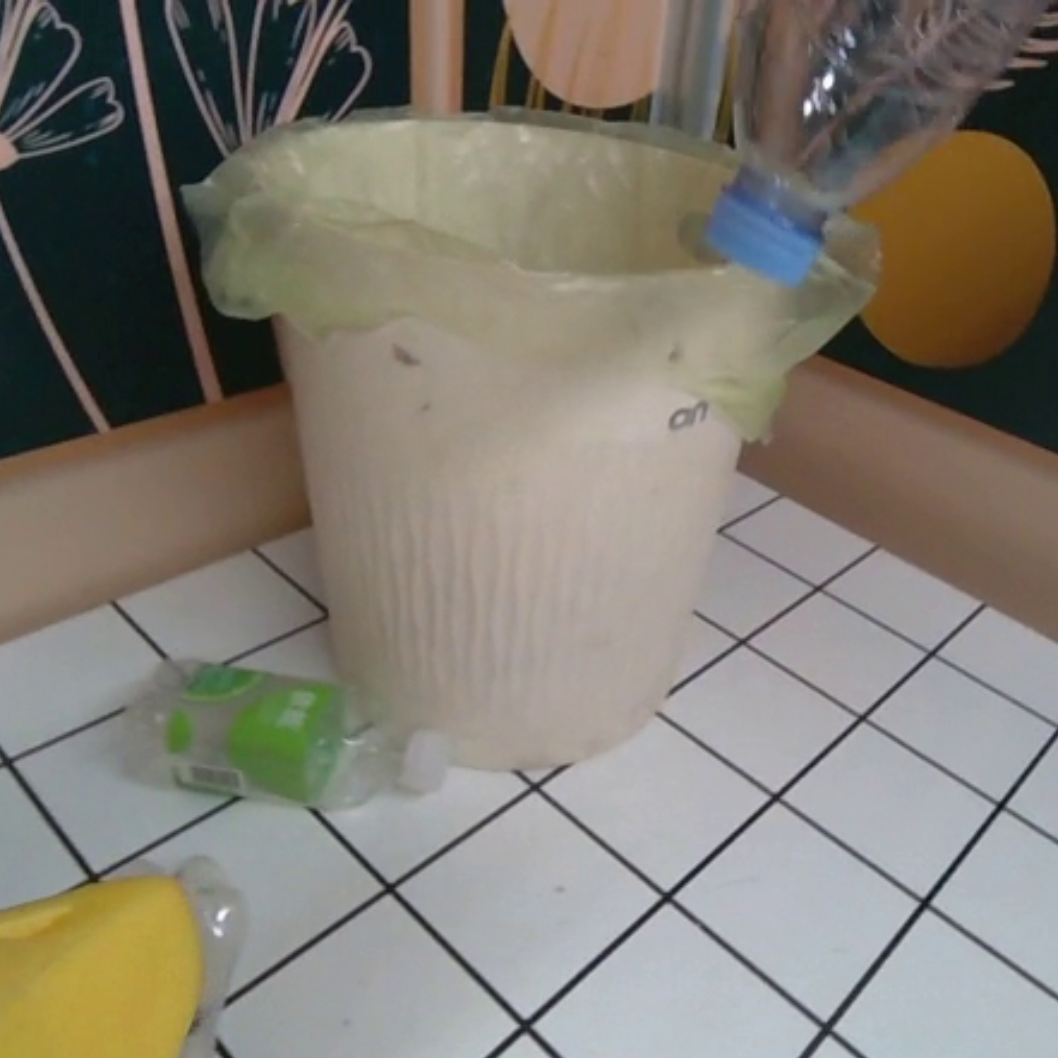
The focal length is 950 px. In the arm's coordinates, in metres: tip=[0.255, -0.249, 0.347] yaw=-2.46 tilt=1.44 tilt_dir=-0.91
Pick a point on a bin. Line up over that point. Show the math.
Bin: at (488, 481)
Going straight down, the gripper lands: below the picture
Offset right in the picture ≈ -0.056 m
Offset up in the picture ≈ 0.310 m
Picture right, in the arm's axes = (cos(yaw), sin(yaw)) = (cos(-2.46), sin(-2.46)) = (-0.777, -0.630)
Picture up, in the arm's axes = (-sin(yaw), cos(yaw)) = (0.630, -0.777)
Move = offset right × picture right + offset up × picture up = -0.056 × (-0.777, -0.630) + 0.310 × (0.630, -0.777) = (0.239, -0.206) m
New position = tip + move = (0.255, -0.249) + (0.239, -0.206) = (0.494, -0.455) m
Length of the move = √(0.239² + (-0.206)²) = 0.316 m
Lined up to begin with (within 0.02 m)? 0.316 ≥ 0.02, so no
